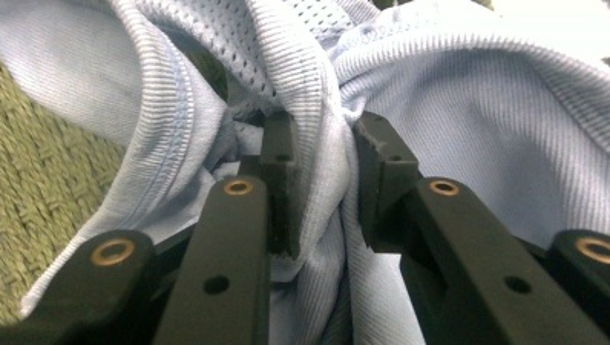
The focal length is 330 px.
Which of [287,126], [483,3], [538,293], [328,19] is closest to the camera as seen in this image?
[538,293]

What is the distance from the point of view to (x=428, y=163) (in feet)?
0.426

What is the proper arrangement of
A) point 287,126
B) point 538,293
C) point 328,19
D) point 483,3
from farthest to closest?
point 483,3 > point 328,19 > point 287,126 > point 538,293

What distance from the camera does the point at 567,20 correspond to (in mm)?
214

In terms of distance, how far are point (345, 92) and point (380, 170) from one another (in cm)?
3.7

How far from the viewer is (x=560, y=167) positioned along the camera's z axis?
103 millimetres

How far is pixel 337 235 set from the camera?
107 millimetres

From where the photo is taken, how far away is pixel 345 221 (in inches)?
4.19

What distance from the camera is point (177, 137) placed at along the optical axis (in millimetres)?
100

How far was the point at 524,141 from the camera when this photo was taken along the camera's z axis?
0.108 metres

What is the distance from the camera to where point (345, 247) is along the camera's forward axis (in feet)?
0.357

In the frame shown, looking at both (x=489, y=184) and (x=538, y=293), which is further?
(x=489, y=184)

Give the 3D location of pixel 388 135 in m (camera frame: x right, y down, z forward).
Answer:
(0.024, -0.010, 0.094)

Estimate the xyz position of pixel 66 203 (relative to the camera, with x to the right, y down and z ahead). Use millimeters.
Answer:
(-111, 14, 152)

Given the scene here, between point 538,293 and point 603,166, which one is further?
point 603,166

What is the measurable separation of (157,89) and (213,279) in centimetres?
6.2

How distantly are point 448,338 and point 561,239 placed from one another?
0.099 feet

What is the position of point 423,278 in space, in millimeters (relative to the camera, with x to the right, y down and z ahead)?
(27, 24, 75)

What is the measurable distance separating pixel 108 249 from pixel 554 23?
270mm

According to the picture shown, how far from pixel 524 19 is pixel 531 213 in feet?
0.520

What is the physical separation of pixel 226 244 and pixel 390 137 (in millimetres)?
55

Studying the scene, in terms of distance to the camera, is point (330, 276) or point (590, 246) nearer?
point (590, 246)

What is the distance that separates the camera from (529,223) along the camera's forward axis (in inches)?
4.51
